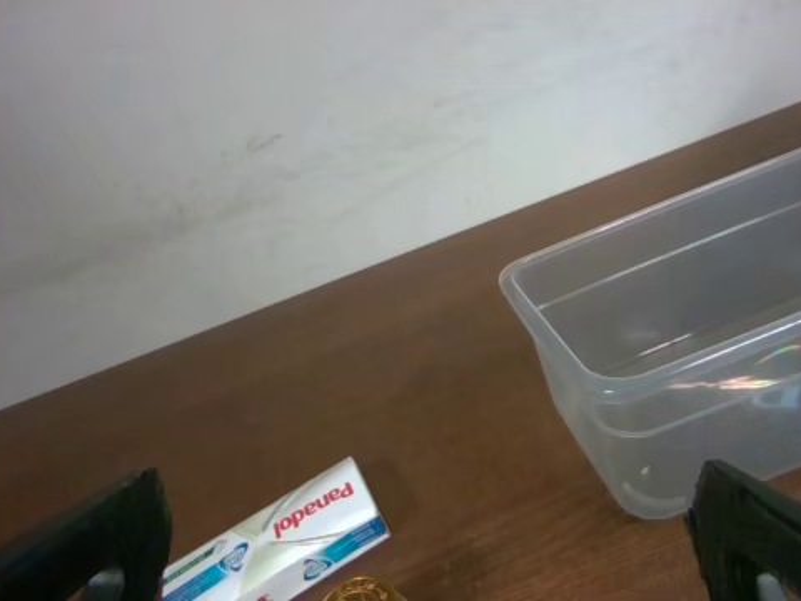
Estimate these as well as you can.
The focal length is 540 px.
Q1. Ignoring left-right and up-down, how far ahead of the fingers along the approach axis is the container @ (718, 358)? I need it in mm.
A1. 106 millimetres from the fingertips.

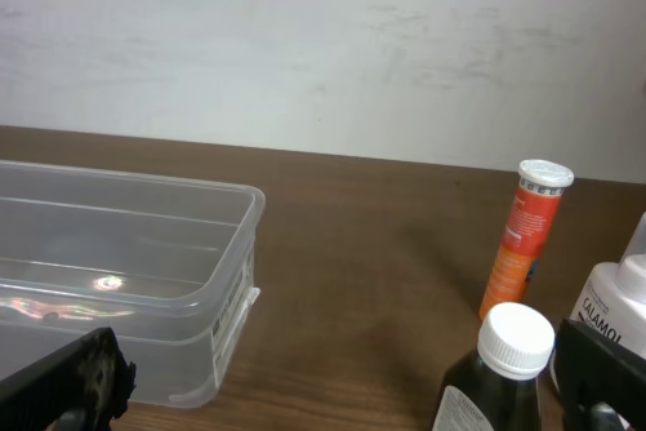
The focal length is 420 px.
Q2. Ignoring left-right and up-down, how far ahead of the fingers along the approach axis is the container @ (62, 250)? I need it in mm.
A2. 234 millimetres from the fingertips.

